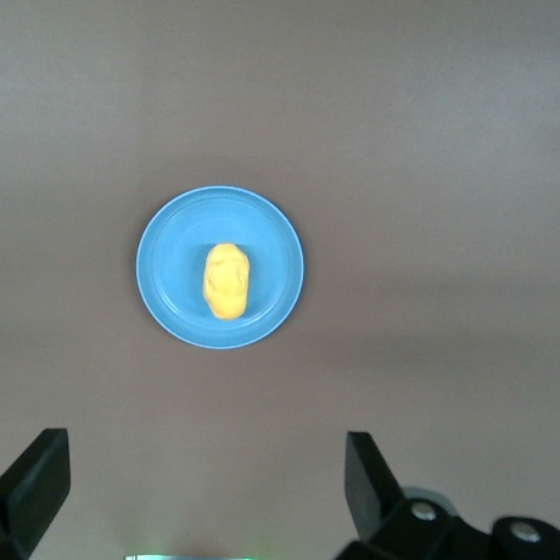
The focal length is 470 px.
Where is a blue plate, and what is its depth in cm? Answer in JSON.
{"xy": [206, 217], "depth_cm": 56.4}
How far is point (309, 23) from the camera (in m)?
0.524
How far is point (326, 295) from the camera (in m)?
0.586
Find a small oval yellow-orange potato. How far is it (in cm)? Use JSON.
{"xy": [228, 266], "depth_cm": 52.7}
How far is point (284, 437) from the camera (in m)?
0.621
